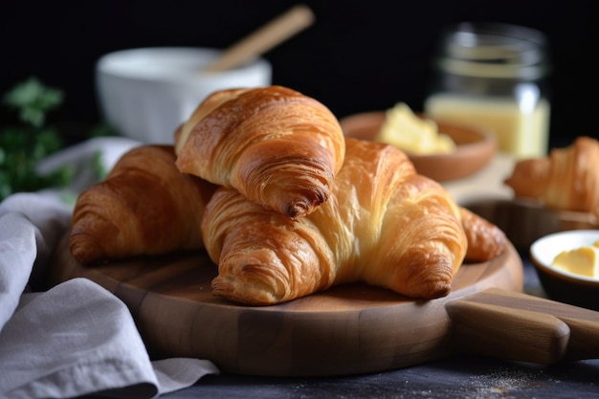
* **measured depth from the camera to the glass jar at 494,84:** 1.055 meters.
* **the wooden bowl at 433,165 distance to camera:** 0.936 meters.
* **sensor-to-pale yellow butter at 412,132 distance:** 0.967 meters.
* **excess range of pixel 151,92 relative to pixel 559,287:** 0.254 meters.
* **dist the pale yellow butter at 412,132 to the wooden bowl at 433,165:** 0.041 meters.
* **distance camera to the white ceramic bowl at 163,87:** 1.021 meters.
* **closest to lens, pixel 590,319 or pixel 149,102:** Pixel 590,319.
